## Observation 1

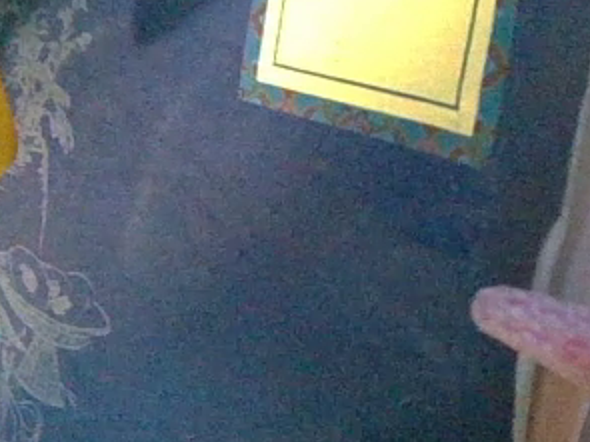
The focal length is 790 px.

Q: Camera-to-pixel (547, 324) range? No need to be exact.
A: That's 8 cm.
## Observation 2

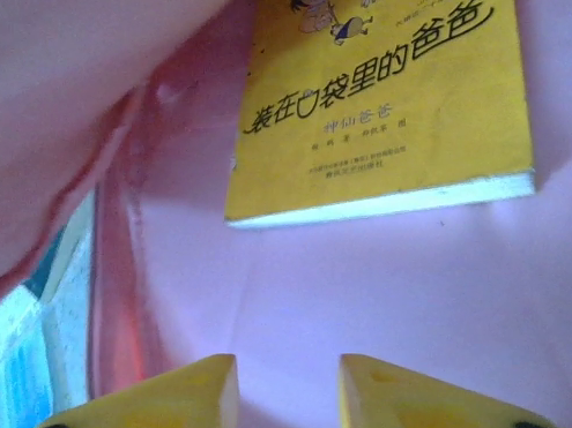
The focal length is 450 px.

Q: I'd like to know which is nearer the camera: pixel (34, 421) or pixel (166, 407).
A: Looks like pixel (166, 407).
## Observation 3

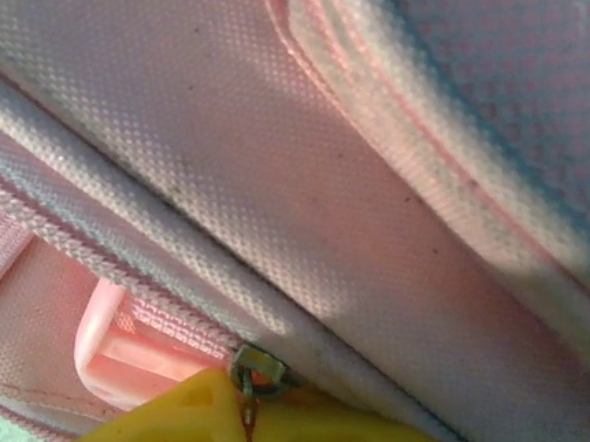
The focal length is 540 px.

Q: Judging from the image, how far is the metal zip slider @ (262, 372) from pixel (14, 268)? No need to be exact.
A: It comes to 5 cm.
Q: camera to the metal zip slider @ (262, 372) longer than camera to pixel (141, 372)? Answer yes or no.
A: no
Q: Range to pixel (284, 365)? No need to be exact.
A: I'd say 7 cm.
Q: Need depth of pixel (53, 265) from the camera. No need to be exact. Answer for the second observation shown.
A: About 37 cm from the camera.
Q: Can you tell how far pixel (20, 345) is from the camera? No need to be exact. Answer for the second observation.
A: Pixel (20, 345) sits about 37 cm away.
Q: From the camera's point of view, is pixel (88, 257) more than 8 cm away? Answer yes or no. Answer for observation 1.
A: yes
